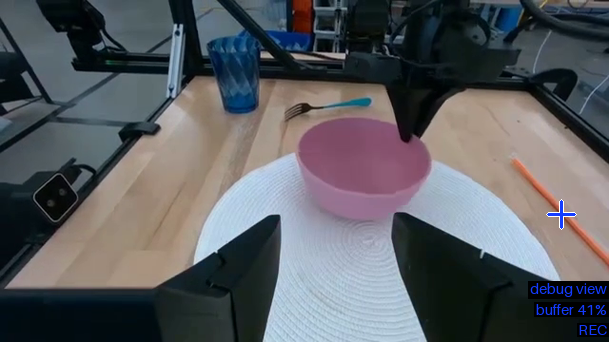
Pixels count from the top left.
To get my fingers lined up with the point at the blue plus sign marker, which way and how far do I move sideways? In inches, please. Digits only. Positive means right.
+11.9
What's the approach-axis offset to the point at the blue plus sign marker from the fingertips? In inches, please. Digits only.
9.3
